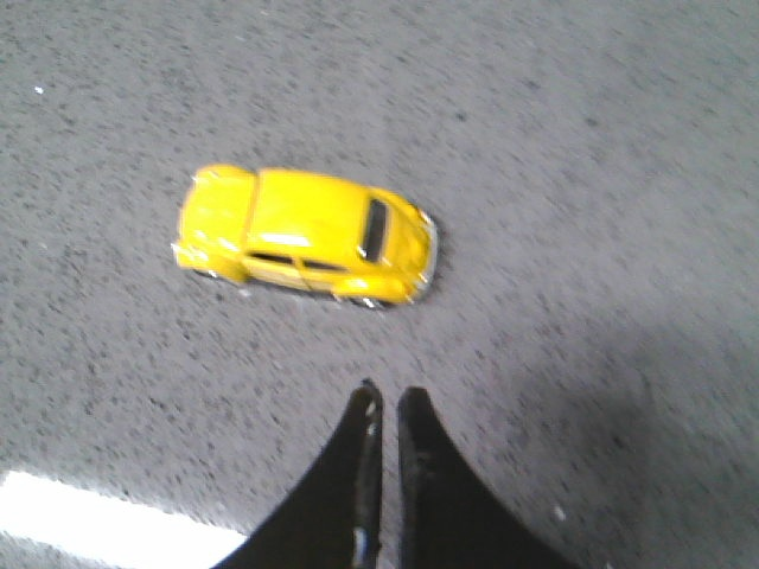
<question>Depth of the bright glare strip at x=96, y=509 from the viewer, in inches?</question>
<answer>I'd estimate 9.1 in.</answer>
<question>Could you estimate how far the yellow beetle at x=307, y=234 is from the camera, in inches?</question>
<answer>About 8.8 in from the camera.</answer>
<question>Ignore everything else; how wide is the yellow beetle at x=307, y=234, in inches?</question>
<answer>Approximately 1.9 in.</answer>
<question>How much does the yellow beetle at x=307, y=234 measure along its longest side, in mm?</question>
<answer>around 109 mm</answer>
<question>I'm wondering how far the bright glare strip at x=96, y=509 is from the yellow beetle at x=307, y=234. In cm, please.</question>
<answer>Close to 13.7 cm.</answer>
